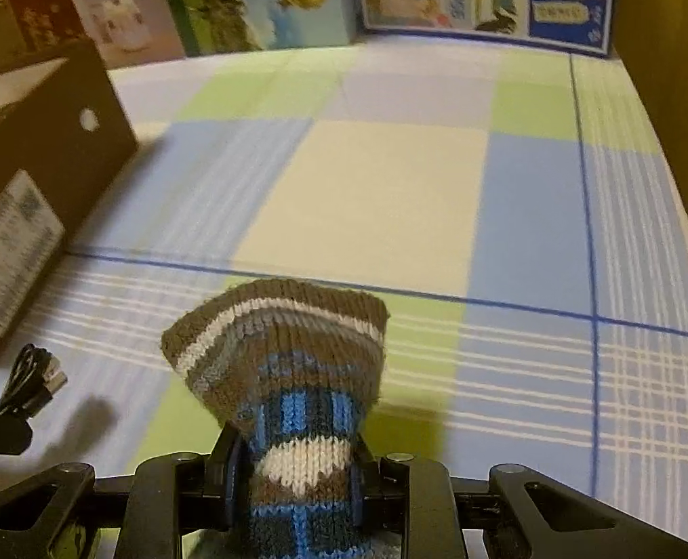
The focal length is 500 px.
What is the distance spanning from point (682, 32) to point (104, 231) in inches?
27.66

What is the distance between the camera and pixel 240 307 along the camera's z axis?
5.54 inches

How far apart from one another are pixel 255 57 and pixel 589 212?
0.398m

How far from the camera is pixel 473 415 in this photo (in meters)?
0.235

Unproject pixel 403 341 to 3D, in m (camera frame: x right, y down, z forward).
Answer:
(0.032, 0.033, 0.268)

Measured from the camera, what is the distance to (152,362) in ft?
0.906

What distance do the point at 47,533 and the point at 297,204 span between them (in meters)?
0.307

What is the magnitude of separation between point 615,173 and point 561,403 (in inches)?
8.04

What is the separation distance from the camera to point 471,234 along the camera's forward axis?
315 mm

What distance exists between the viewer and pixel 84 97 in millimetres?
348

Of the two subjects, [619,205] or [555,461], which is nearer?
[555,461]

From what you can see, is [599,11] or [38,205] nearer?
[38,205]

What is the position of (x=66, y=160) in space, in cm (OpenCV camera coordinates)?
(-20.9, -9.4, 33.8)

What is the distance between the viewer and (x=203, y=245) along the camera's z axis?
0.336 m

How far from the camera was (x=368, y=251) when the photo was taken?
1.030 ft

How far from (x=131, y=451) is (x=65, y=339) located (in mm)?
105

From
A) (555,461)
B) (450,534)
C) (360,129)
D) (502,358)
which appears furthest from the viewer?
(360,129)

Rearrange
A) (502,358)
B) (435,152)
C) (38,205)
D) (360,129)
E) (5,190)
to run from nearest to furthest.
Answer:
(502,358), (5,190), (38,205), (435,152), (360,129)

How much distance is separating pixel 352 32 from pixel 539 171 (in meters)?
0.292

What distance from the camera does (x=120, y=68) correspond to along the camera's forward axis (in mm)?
585

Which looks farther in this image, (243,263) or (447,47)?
(447,47)

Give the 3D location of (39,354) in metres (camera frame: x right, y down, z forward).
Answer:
(-0.149, 0.036, 0.215)

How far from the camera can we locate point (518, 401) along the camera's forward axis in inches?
9.33
